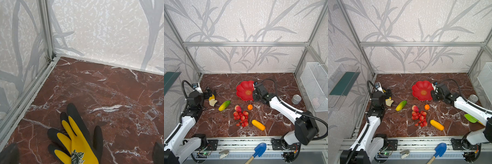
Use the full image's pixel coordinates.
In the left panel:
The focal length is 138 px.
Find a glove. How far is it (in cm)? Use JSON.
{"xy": [84, 160], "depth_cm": 26.1}
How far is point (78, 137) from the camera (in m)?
0.291
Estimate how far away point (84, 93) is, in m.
0.433
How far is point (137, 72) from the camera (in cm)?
51.1
